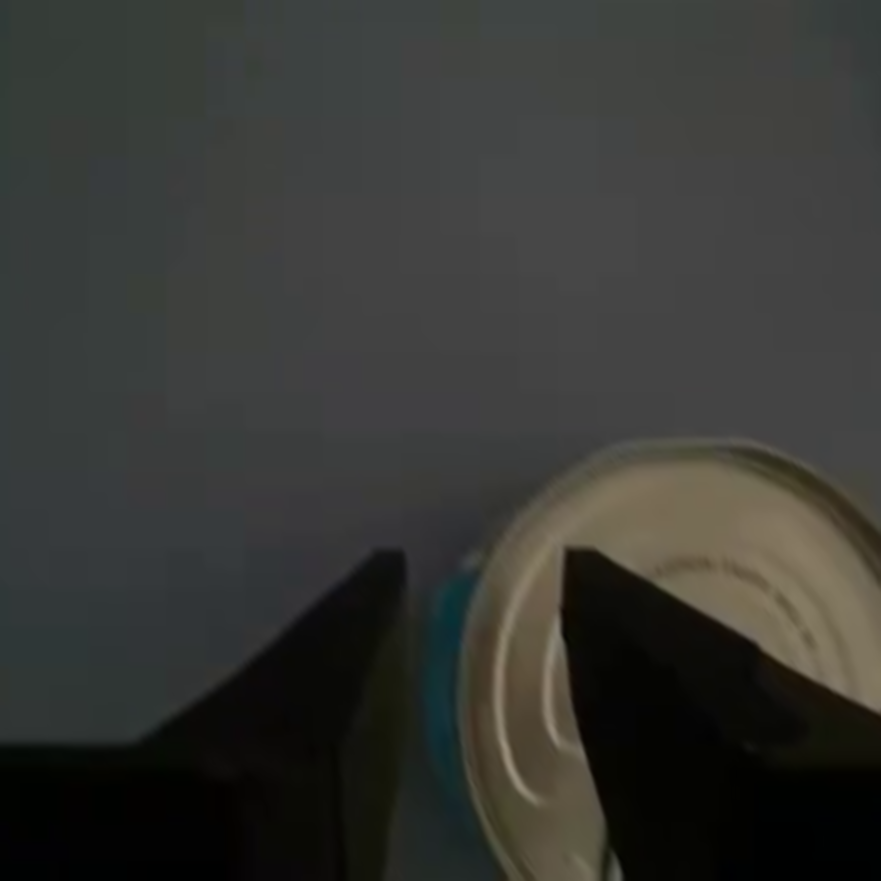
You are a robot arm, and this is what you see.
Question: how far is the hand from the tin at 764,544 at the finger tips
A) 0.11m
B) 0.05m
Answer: B) 0.05m

